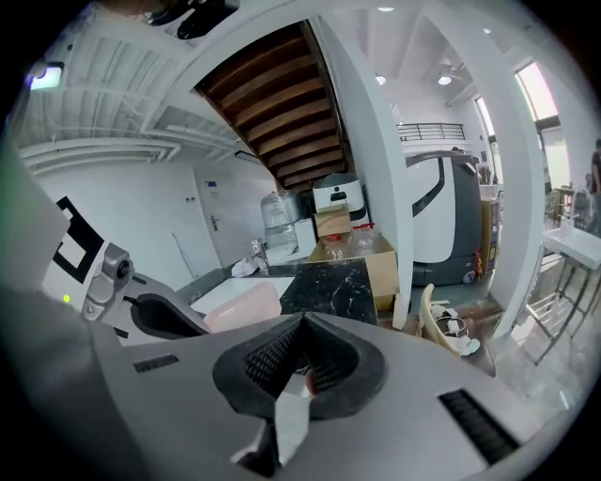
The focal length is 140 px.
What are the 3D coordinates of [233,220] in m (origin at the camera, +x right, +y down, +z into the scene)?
(-1.616, -0.496, 3.024)

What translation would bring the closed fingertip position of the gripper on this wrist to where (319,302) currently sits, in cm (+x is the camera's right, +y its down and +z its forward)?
(5.3, 12.4, 29.2)

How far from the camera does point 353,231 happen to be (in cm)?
122.1

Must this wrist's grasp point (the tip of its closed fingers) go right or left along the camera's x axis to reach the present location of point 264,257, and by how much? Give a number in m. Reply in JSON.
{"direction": "left", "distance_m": 0.202}

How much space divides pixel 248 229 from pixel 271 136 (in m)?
2.294

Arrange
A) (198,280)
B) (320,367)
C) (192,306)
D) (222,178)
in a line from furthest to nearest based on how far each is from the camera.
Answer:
(222,178), (198,280), (192,306), (320,367)

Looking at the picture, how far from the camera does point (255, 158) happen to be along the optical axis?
2976 millimetres

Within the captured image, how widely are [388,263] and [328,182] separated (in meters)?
0.998

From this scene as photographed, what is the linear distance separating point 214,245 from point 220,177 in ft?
5.073

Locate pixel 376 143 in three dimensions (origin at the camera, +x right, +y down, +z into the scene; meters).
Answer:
(0.457, -0.628, 0.737)

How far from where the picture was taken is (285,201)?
67.07 inches

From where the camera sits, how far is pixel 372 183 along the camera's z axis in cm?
116.2

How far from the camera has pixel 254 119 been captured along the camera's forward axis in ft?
4.699

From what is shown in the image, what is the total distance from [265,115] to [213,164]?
1.894 metres

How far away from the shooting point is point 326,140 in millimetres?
1827

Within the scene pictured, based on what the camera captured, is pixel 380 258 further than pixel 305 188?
No

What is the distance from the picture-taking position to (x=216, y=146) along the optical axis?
2.060 metres

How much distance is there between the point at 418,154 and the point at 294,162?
1923 millimetres

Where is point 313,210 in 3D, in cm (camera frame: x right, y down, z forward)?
(16.1, -55.2, 247.7)

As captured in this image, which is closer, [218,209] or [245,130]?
[245,130]

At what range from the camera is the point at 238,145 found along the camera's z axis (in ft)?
8.027

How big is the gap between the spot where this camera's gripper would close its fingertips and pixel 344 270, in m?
0.478

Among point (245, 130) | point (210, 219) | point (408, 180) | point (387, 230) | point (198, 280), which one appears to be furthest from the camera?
point (210, 219)

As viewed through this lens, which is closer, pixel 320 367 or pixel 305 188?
pixel 320 367

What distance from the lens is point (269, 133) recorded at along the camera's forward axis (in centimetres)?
163.9

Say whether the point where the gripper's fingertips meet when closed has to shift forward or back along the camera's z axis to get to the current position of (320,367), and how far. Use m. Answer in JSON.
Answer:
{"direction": "back", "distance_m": 0.028}

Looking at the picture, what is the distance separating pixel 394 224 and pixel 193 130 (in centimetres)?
273.4
